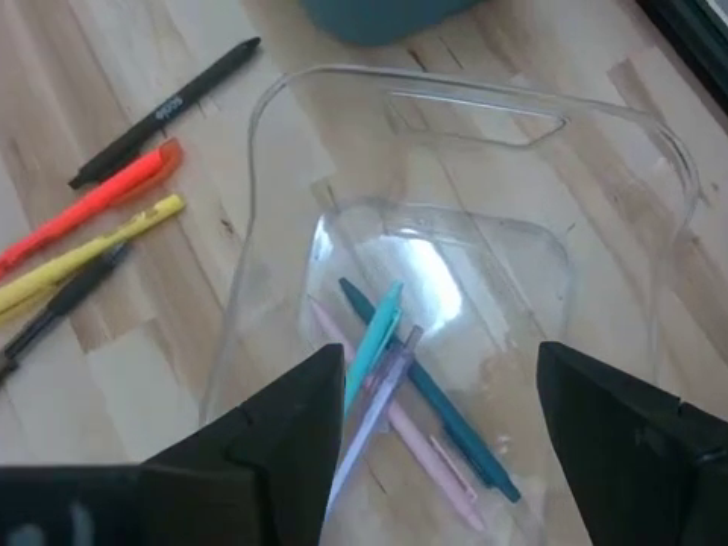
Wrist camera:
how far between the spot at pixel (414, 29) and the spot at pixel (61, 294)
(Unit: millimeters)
About 262 millimeters apart.

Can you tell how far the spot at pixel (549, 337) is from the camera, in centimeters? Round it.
It's about 27 centimeters away.

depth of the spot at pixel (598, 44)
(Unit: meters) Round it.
Somewhere near 0.31 meters.

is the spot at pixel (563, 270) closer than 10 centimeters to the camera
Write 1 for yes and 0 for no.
0

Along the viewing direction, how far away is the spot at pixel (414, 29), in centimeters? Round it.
Depth: 31 centimeters.

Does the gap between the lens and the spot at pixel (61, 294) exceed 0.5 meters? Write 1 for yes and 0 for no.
0

